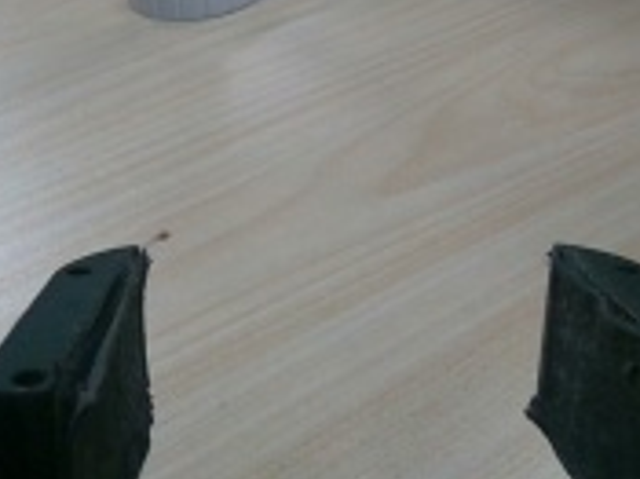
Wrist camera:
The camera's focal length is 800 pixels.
In the real scene, the point at (510,378) and the point at (458,436) are separated by 19 millimetres, point to point.
The image puts the point at (458,436) at a depth of 152 millimetres.
The distance from the camera to the point at (458,235) is 198 millimetres.
